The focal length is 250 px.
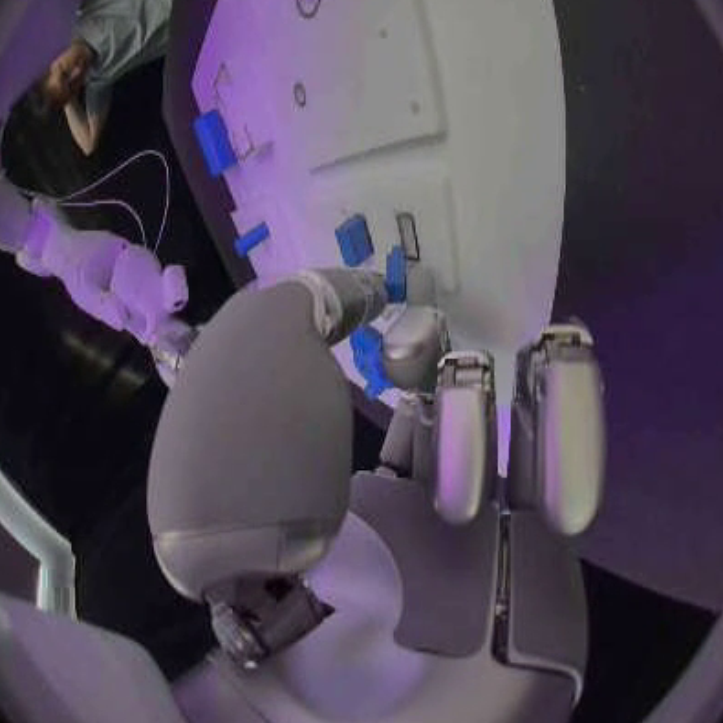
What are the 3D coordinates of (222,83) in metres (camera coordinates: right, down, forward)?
(-0.120, -0.183, 0.136)

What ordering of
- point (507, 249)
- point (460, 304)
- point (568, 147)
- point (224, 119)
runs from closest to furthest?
point (568, 147)
point (507, 249)
point (460, 304)
point (224, 119)

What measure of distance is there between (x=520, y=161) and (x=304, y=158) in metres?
0.137

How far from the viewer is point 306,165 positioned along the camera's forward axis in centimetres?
15.0

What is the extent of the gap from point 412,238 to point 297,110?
4.06 inches

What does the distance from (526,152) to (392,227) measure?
0.079 meters

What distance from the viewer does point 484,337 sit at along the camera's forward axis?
0.139 metres

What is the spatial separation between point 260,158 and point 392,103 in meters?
0.165

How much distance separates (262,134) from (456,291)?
18.1 centimetres

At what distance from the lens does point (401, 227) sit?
128 millimetres

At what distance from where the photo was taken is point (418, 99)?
7.9 centimetres

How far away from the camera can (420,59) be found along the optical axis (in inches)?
2.67

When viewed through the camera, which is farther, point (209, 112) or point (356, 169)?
point (209, 112)

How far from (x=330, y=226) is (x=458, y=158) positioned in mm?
108

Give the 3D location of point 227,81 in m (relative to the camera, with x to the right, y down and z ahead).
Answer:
(-0.111, -0.177, 0.131)

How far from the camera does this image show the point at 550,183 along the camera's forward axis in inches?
2.73

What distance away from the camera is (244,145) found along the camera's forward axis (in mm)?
165

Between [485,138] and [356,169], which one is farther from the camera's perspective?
[356,169]

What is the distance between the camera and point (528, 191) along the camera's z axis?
0.078 metres

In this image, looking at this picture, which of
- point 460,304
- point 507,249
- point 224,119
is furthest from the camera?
point 224,119

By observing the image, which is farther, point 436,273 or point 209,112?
point 209,112

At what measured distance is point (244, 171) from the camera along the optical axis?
0.230 meters

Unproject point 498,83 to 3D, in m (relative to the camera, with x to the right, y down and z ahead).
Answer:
(0.051, -0.082, 0.060)
